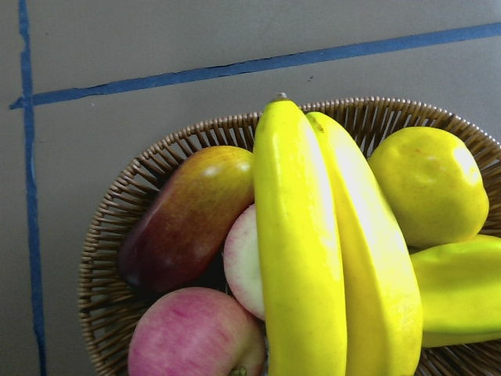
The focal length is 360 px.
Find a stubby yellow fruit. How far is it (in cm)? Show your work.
Pixel: (427, 183)
Edge pixels: (406, 128), (459, 241)
Size in pixels = √((459 − 406)² + (241 − 128)²) = 125 px
Physical size ≈ 7.2 cm
Depth = focal length × physical size / size in pixels = 360 × 7.2 / 125 = 20.7 cm
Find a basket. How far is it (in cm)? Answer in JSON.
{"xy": [110, 235], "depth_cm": 26.3}
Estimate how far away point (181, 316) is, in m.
0.211
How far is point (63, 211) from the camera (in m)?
0.305
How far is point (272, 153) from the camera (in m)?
0.184
